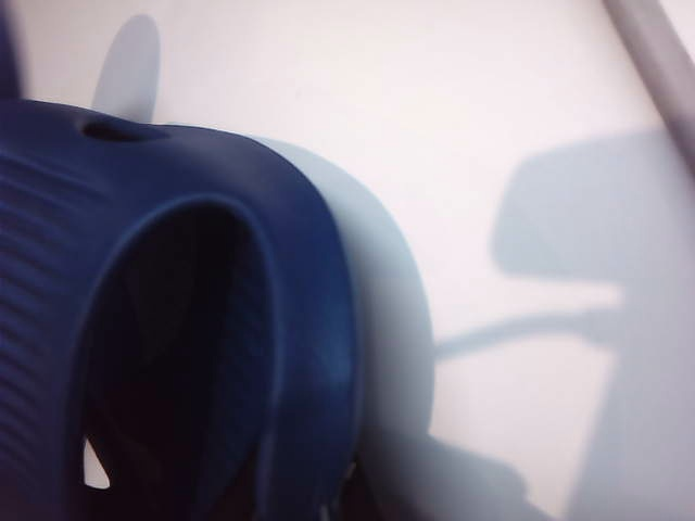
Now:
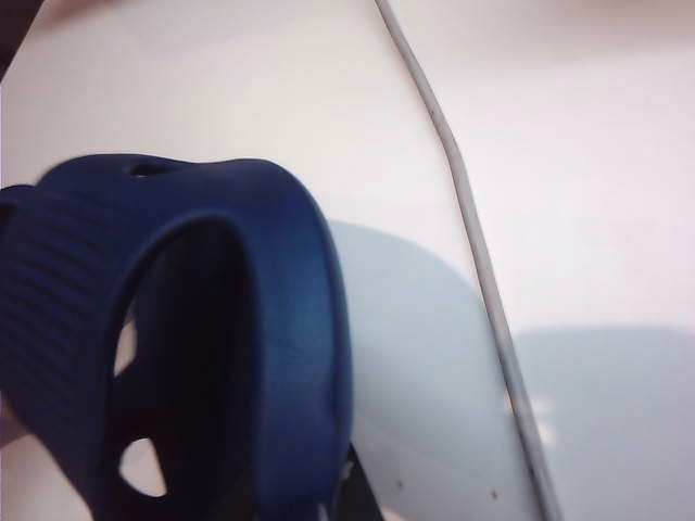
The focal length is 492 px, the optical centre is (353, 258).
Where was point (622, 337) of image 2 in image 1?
out of view
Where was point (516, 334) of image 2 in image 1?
out of view
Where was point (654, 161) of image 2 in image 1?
out of view
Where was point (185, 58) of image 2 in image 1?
out of view
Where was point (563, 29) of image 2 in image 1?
out of view
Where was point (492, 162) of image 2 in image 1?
out of view
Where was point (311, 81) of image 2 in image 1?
out of view
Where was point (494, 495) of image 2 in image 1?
out of view
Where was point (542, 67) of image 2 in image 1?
out of view
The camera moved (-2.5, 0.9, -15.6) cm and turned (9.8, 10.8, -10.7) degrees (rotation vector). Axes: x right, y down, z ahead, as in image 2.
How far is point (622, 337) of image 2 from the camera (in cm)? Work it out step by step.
In image 1: out of view, so can't triangulate
Depth ≈ 19.9 cm
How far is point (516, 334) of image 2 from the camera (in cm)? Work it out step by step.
In image 1: out of view, so can't triangulate
Depth ≈ 22.0 cm
